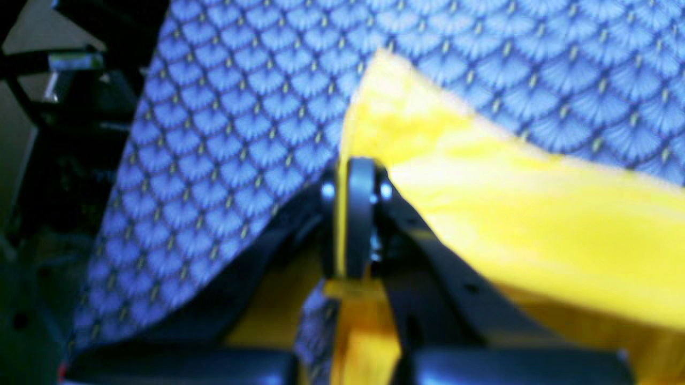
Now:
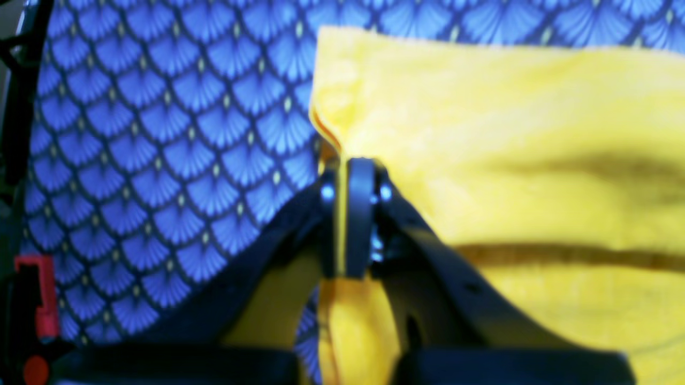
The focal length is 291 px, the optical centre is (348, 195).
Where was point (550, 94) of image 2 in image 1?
hidden
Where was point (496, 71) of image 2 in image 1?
hidden
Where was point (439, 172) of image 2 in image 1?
hidden
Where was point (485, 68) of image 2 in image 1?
hidden
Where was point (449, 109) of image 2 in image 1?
hidden
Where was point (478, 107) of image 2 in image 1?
hidden
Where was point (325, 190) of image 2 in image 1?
on the gripper
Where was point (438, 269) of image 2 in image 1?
on the gripper
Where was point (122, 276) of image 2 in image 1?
out of view
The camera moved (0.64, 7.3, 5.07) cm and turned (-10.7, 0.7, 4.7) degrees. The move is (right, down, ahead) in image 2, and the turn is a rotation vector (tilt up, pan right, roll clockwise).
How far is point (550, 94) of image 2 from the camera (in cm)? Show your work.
Match in image 1: hidden, so can't triangulate
Depth by eye: about 12.0 cm
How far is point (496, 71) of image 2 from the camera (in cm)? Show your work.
Match in image 1: hidden, so can't triangulate
Depth by eye: about 12.8 cm
